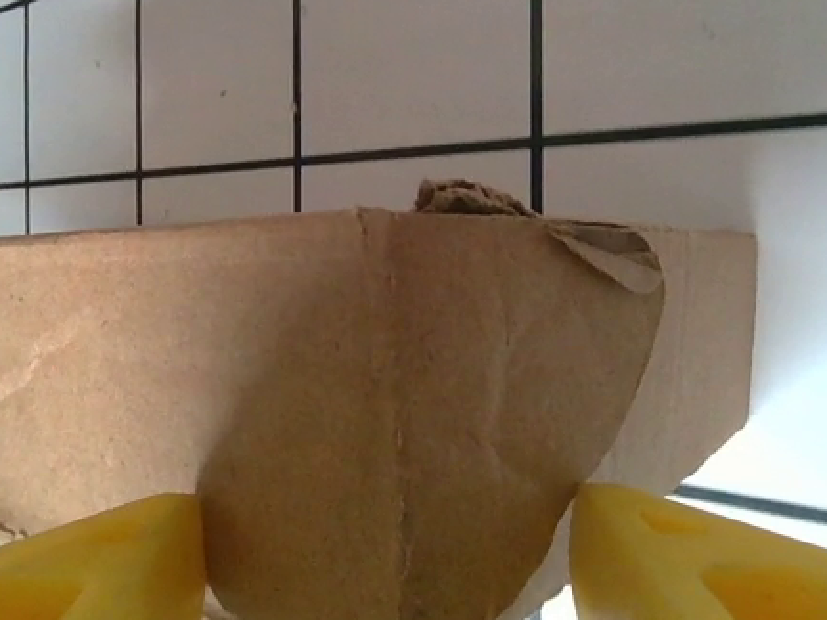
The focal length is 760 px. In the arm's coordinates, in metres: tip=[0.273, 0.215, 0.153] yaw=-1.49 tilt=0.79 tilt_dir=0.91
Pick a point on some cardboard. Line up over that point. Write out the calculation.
Cardboard: at (387, 395)
Going straight down, the gripper lands at: (389, 530)
Offset right in the picture ≈ 0.013 m
Offset up in the picture ≈ 0.019 m
Picture right, in the arm's axes = (cos(yaw), sin(yaw)) = (cos(-1.49), sin(-1.49)) = (0.081, -0.997)
Picture up, in the arm's axes = (-sin(yaw), cos(yaw)) = (0.997, 0.081)
Move = offset right × picture right + offset up × picture up = 0.013 × (0.081, -0.997) + 0.019 × (0.997, 0.081) = (0.020, -0.011) m
Goal = tip + move = (0.273, 0.215) + (0.020, -0.011) = (0.293, 0.204) m
Length of the move = √(0.020² + (-0.011)²) = 0.023 m
Lined up before the move (within 0.02 m)? 0.023 ≥ 0.02, so no
